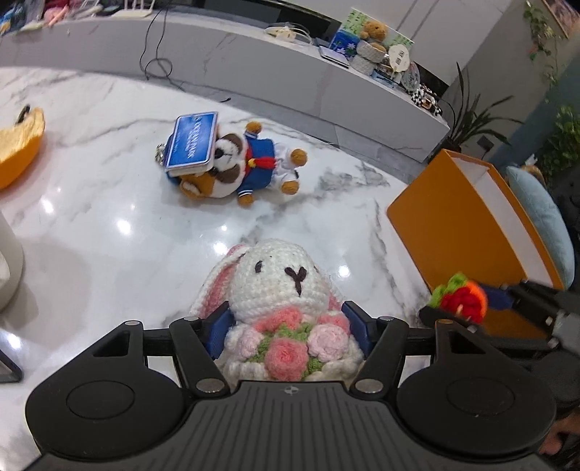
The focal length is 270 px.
Between the point at x=423, y=309 and the point at x=309, y=82, what's the distance?
1. 1206 millimeters 2. 838 millimeters
Answer: 1.
Between the marble table at x=109, y=253 and the blue sailor suit at x=260, y=175, what's the distance?
1. 264 millimeters 2. 149 millimeters 3. 470 millimeters
Answer: 2.
Between the point at x=269, y=83 and the crocheted white bunny at x=279, y=283, what's the distance?
1. 2512 millimeters 2. 1235 millimeters 3. 299 millimeters 4. 608 millimeters
Answer: 2.
Between the point at x=398, y=204 and the point at x=373, y=267, what's the distance?
1. 34 millimeters 2. 57 millimeters 3. 96 millimeters
Answer: 3.
